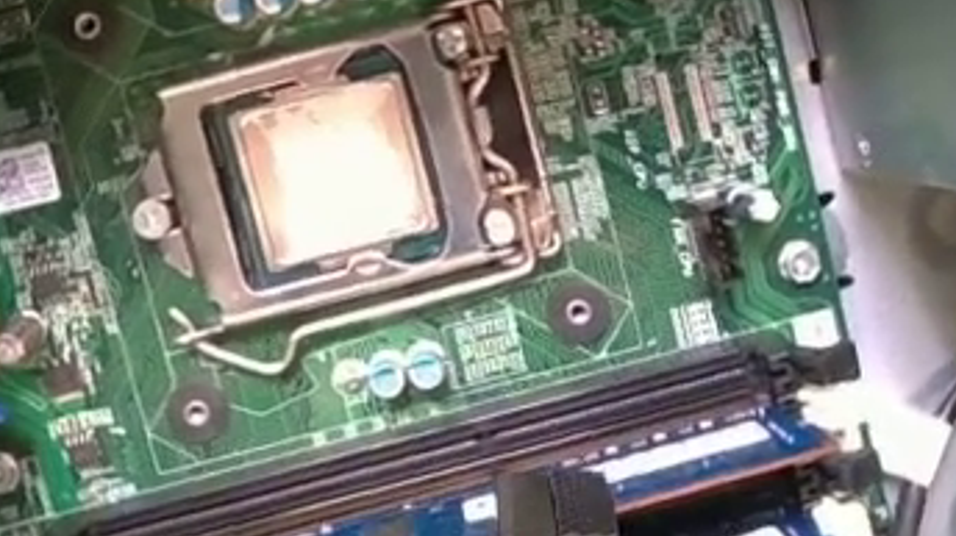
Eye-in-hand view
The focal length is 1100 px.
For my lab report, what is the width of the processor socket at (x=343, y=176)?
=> 0.051 m
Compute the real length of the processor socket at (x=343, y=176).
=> 0.072 m
